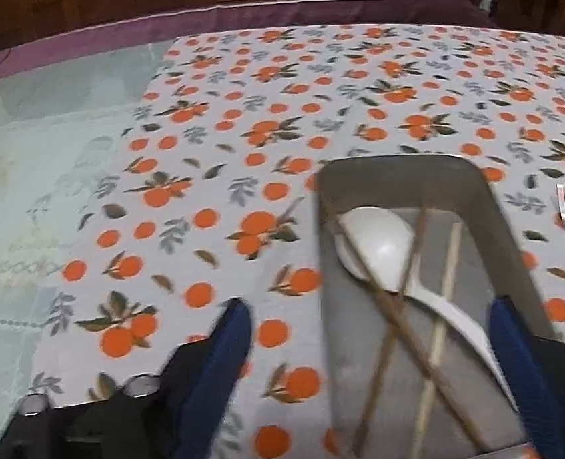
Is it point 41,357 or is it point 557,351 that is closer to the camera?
point 557,351

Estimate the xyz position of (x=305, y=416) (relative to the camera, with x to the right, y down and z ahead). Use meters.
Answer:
(0.009, 0.108, 0.220)

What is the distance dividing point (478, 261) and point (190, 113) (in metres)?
0.348

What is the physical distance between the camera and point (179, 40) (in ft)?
2.072

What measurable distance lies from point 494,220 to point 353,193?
0.342 feet

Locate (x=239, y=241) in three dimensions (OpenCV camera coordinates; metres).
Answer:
(-0.033, 0.009, 0.317)

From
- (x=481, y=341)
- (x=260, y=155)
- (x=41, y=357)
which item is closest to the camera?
(x=481, y=341)

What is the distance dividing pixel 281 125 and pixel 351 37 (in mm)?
274

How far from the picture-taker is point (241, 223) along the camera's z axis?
1.084 feet

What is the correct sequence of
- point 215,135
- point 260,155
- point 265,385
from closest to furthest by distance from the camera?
point 265,385 → point 260,155 → point 215,135

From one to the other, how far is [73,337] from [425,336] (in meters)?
0.246

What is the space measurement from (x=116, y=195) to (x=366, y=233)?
23.8 centimetres

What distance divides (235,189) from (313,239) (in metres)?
0.090

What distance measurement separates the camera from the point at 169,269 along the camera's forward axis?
0.304 m

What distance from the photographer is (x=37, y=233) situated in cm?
35.4

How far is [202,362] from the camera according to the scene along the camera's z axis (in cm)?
8.8

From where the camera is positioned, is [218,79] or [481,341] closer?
[481,341]

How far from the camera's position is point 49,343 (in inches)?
10.41

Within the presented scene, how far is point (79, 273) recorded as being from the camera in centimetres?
30.8

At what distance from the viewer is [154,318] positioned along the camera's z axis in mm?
275

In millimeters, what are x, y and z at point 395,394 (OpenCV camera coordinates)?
(61, 97, 219)

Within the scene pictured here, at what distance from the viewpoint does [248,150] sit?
39.7cm
